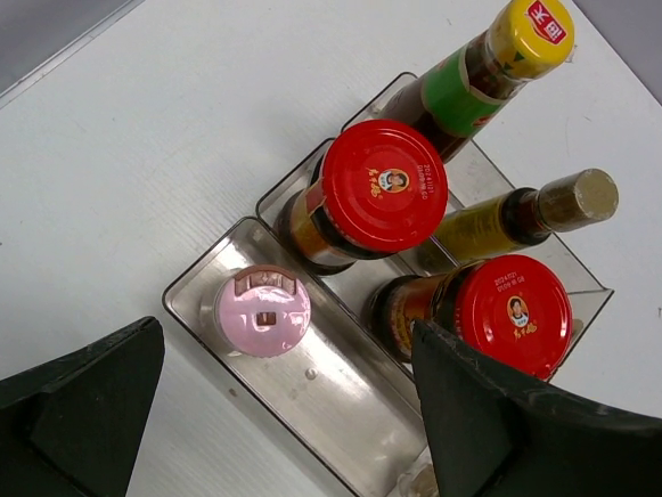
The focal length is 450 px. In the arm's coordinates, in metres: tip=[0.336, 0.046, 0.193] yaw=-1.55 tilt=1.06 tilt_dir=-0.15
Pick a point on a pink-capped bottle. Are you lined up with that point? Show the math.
Pink-capped bottle: pixel (262, 311)
Spot straight below the gripper: (247, 333)
Offset right in the picture ≈ 0.007 m
Offset up in the picture ≈ 0.011 m
Picture right, in the arm's axes = (cos(yaw), sin(yaw)) = (cos(-1.55), sin(-1.55)) = (0.021, -1.000)
Picture up, in the arm's axes = (-sin(yaw), cos(yaw)) = (1.000, 0.021)
Move = offset right × picture right + offset up × picture up = 0.007 × (0.021, -1.000) + 0.011 × (1.000, 0.021) = (0.011, -0.007) m
Target = tip + move = (0.336, 0.046) + (0.011, -0.007) = (0.347, 0.039) m
Distance to move = √(0.011² + (-0.007)²) = 0.013 m
Lined up (within 0.02 m)? 0.013 < 0.02, so yes
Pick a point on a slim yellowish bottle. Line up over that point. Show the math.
Slim yellowish bottle: pixel (492, 222)
Spot straight below the gripper: (247, 333)
Offset right in the picture ≈ 0.153 m
Offset up in the picture ≈ 0.070 m
Picture right, in the arm's axes = (cos(yaw), sin(yaw)) = (cos(-1.55), sin(-1.55)) = (0.021, -1.000)
Picture up, in the arm's axes = (-sin(yaw), cos(yaw)) = (1.000, 0.021)
Move = offset right × picture right + offset up × picture up = 0.153 × (0.021, -1.000) + 0.070 × (1.000, 0.021) = (0.073, -0.152) m
Target = tip + move = (0.336, 0.046) + (0.073, -0.152) = (0.409, -0.106) m
Distance to move = √(0.073² + (-0.152)²) = 0.169 m
Lined up before the move (within 0.02 m)? 0.169 ≥ 0.02, so no
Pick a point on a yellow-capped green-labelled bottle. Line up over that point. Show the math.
Yellow-capped green-labelled bottle: pixel (464, 90)
Spot straight below the gripper: (247, 333)
Offset right in the picture ≈ 0.091 m
Offset up in the picture ≈ 0.114 m
Picture right, in the arm's axes = (cos(yaw), sin(yaw)) = (cos(-1.55), sin(-1.55)) = (0.021, -1.000)
Picture up, in the arm's axes = (-sin(yaw), cos(yaw)) = (1.000, 0.021)
Move = offset right × picture right + offset up × picture up = 0.091 × (0.021, -1.000) + 0.114 × (1.000, 0.021) = (0.116, -0.089) m
Target = tip + move = (0.336, 0.046) + (0.116, -0.089) = (0.452, -0.043) m
Distance to move = √(0.116² + (-0.089)²) = 0.146 m
Lined up before the move (within 0.02 m)? 0.146 ≥ 0.02, so no
